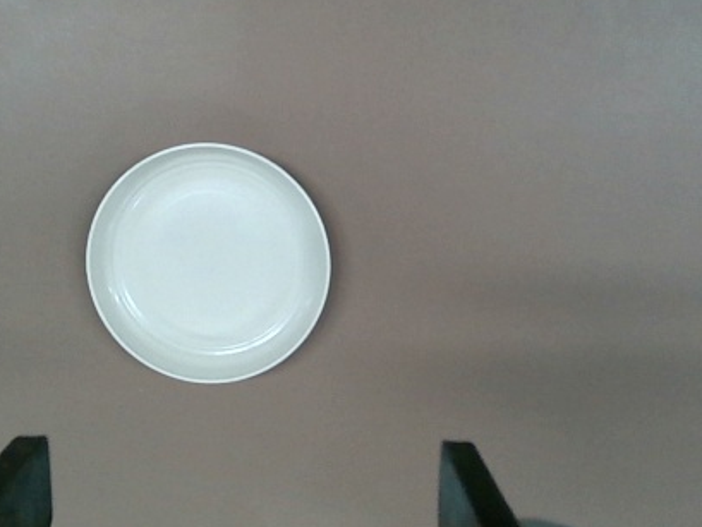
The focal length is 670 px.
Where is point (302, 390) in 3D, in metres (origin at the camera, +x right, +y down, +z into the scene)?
(-0.043, 0.110, 0.586)

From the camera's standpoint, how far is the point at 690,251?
0.578 m

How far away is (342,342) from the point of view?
0.578 m

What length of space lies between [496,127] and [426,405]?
0.245 meters

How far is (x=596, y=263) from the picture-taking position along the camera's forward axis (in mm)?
576

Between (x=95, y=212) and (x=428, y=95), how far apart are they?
29.3cm

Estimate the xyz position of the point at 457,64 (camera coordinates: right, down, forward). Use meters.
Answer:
(0.085, -0.161, 0.534)

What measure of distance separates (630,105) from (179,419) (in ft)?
1.522

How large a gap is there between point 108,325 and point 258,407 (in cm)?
14.8

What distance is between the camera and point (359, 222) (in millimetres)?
557

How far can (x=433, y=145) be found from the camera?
54.7 centimetres

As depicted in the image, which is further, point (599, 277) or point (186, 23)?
point (599, 277)

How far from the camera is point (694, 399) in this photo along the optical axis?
60.6cm

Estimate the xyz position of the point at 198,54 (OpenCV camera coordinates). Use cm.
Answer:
(-12.4, -17.0, 51.9)

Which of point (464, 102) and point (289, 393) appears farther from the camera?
point (289, 393)

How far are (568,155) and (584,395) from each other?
0.683ft

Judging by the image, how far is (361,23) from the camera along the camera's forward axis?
52.2cm

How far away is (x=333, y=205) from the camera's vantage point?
0.552 meters

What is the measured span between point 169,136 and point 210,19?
100mm

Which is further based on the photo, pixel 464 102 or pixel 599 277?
pixel 599 277

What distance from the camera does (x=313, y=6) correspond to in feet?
1.695
